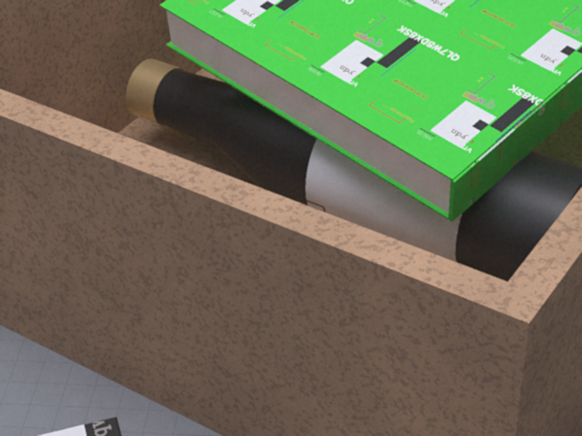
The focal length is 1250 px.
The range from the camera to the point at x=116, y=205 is 445 mm.
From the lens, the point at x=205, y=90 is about 598 mm away.
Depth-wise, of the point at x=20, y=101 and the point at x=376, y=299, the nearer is the point at x=376, y=299.
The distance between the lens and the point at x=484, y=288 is 374 mm.
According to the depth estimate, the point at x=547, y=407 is 416 mm from the camera.
